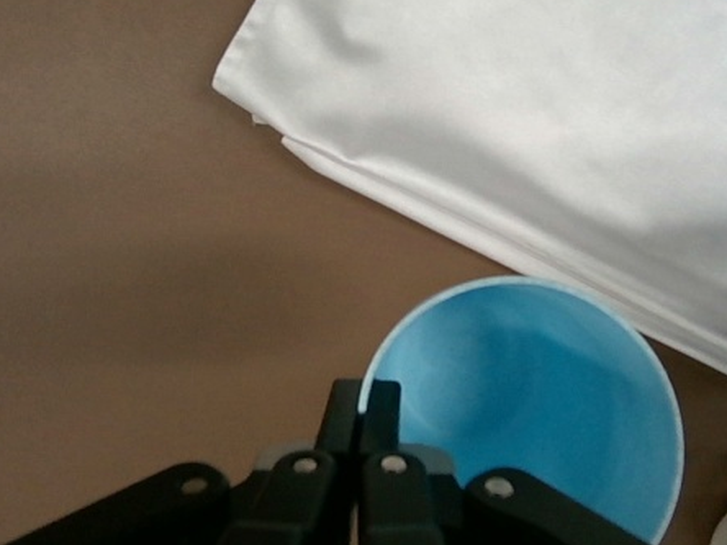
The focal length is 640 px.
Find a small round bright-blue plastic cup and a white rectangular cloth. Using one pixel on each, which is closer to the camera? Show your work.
Small round bright-blue plastic cup: pixel (521, 375), depth ≈ 20.7 cm
White rectangular cloth: pixel (601, 33), depth ≈ 37.4 cm
Depths: 20.7 < 37.4
Answer: small round bright-blue plastic cup
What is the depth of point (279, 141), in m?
0.379
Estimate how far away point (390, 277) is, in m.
0.388
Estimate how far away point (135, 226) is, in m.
0.381
